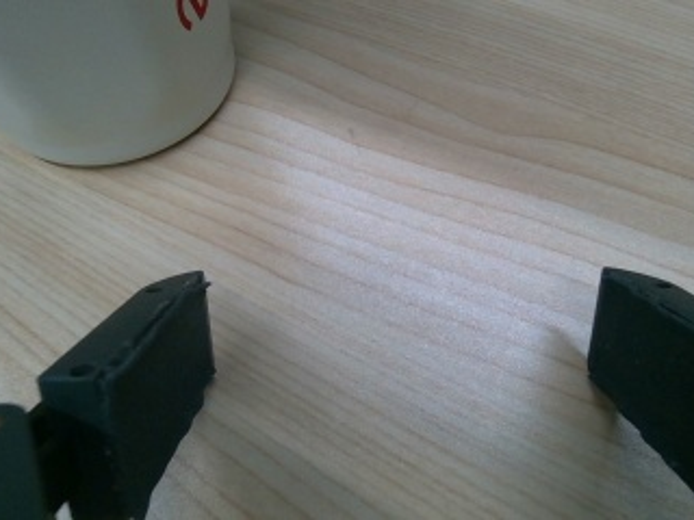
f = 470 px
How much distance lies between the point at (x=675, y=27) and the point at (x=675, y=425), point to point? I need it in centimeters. 14 cm
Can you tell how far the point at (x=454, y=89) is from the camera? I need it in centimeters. 14 cm
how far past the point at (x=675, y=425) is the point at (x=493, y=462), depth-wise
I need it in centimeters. 2 cm
